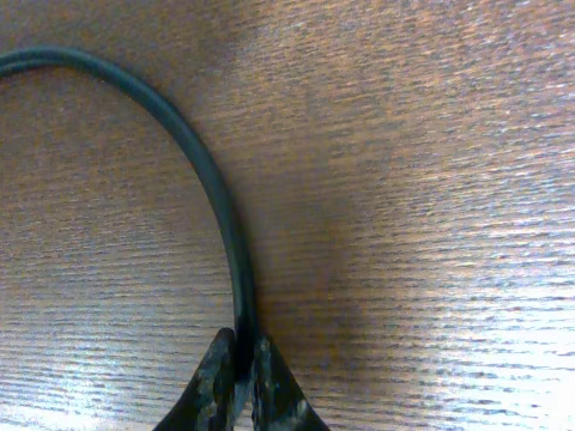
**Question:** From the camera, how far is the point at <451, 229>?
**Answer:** about 3.5 in

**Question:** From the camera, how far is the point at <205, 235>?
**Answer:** about 4.0 in

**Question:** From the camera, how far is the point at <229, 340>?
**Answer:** about 3.4 in

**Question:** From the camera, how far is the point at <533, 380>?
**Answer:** about 3.4 in

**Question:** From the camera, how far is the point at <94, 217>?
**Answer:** about 4.3 in

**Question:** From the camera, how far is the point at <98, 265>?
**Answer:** about 4.4 in

